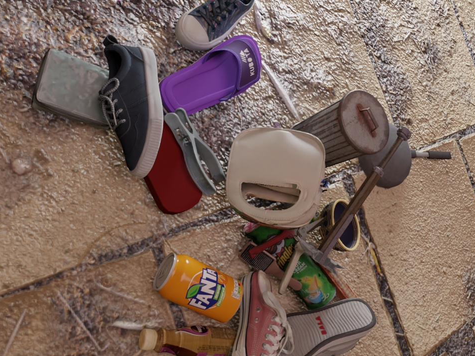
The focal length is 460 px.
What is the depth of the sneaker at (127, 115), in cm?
74.0
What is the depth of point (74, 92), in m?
0.74
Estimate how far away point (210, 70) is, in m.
0.86
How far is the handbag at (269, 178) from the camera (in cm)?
87.5
